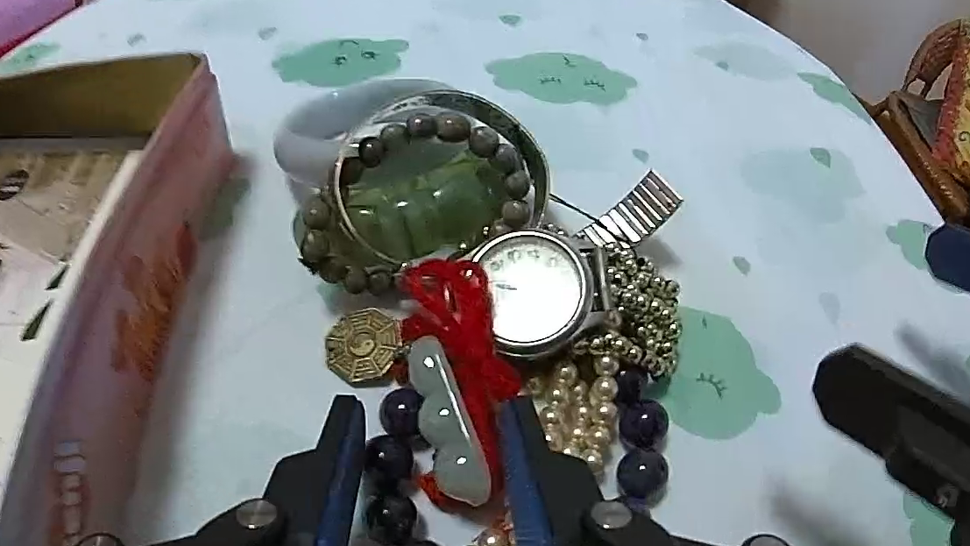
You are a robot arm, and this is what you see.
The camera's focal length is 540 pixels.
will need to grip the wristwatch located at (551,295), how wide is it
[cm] 3.2cm.
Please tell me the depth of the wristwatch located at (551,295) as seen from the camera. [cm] 13.6cm.
